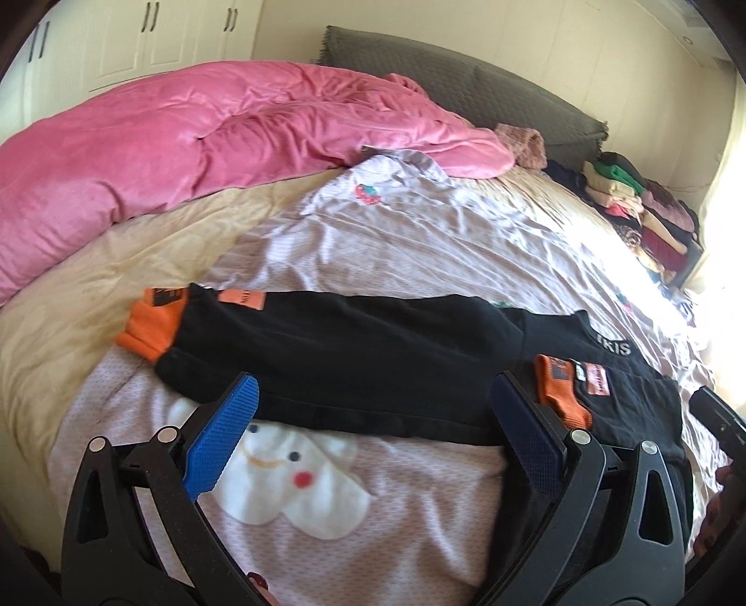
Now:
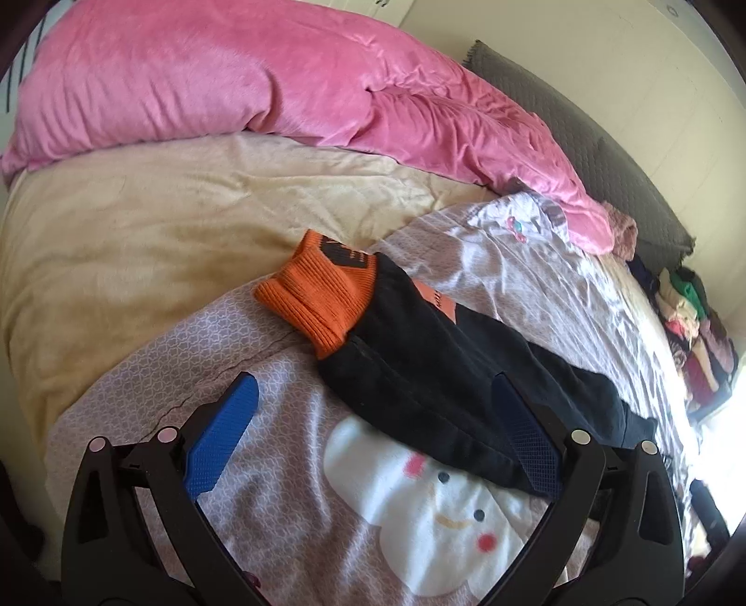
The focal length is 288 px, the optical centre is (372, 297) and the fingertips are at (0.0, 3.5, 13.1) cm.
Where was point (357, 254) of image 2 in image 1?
[175, 291]
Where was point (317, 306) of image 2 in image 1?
[146, 338]
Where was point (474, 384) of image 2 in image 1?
[260, 351]
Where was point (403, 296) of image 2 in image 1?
[200, 308]
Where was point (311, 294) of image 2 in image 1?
[142, 332]
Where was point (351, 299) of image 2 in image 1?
[167, 325]
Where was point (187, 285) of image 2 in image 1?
[93, 354]
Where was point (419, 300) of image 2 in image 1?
[213, 306]
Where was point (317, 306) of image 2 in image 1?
[146, 337]
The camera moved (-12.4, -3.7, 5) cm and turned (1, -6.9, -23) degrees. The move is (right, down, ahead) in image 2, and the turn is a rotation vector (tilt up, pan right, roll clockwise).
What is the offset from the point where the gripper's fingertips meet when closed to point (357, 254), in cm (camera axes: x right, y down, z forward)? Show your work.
Match in image 1: (175, 291)
Lens distortion: too large to triangulate
Depth ≈ 18.2 cm
Right of the camera = (x - centre x) * depth / focal length = (357 - 372) * 18.2 / 288 = -0.9 cm
Down from the camera = (y - centre y) * depth / focal length = (254 - 297) * 18.2 / 288 = -2.7 cm
Offset = (right, down, depth) - fingertips = (-0.9, -2.7, 18.2) - (0.0, 3.5, 13.1) = (-0.9, -6.2, 5.1) cm
If I closed now, would that point be between the fingertips? no
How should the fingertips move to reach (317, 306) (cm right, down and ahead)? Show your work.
Match in image 1: (146, 338)
Lens distortion: too large to triangulate
Depth ≈ 13.7 cm
Right of the camera = (x - centre x) * depth / focal length = (317 - 372) * 13.7 / 288 = -2.6 cm
Down from the camera = (y - centre y) * depth / focal length = (306 - 297) * 13.7 / 288 = 0.4 cm
Offset = (right, down, depth) - fingertips = (-2.6, 0.4, 13.7) - (0.0, 3.5, 13.1) = (-2.6, -3.1, 0.6) cm
If I closed now, would that point be between the fingertips? no
